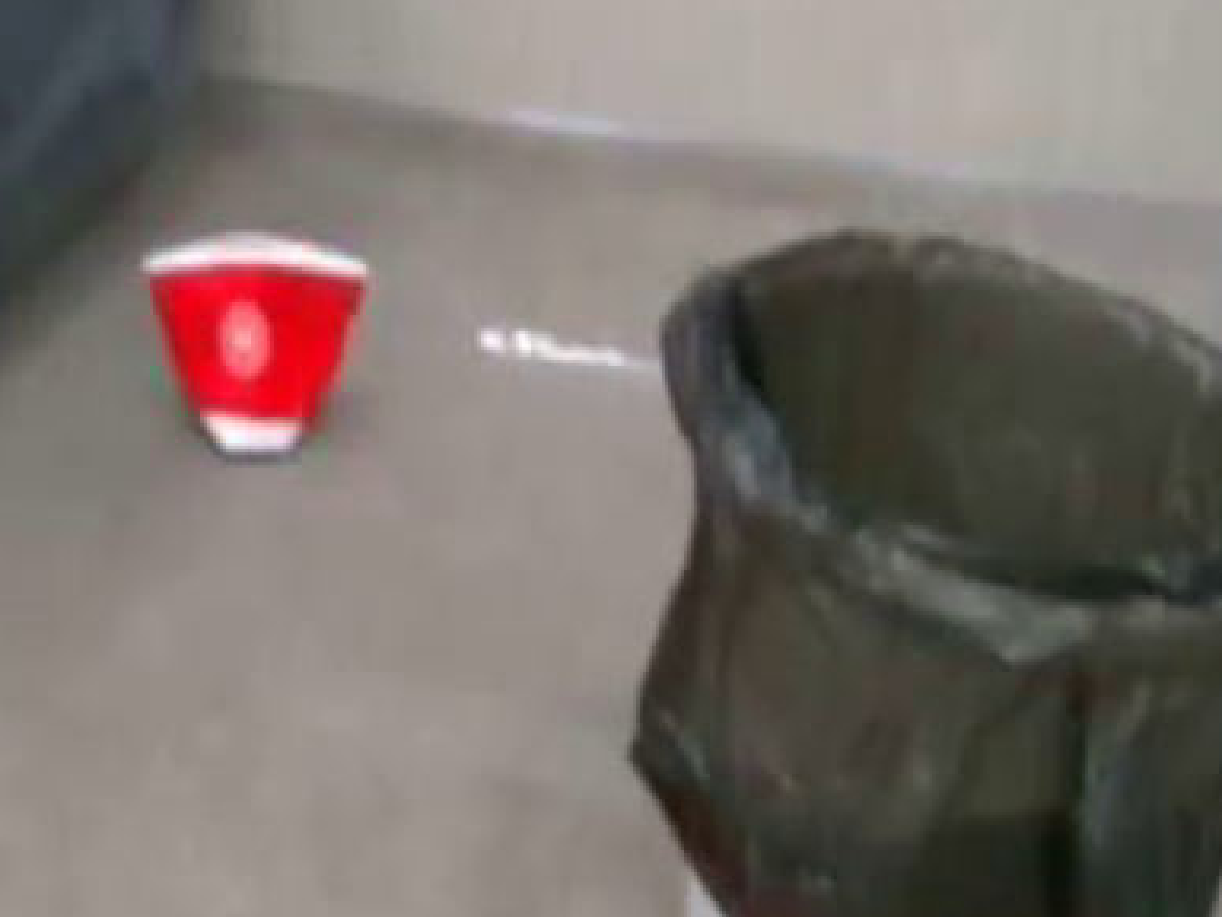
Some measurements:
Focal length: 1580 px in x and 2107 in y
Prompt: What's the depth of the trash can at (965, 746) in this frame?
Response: 54.0 centimeters

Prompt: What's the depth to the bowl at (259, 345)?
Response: 105.3 centimeters

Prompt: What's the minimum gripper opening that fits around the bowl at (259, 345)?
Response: 12.3 centimeters

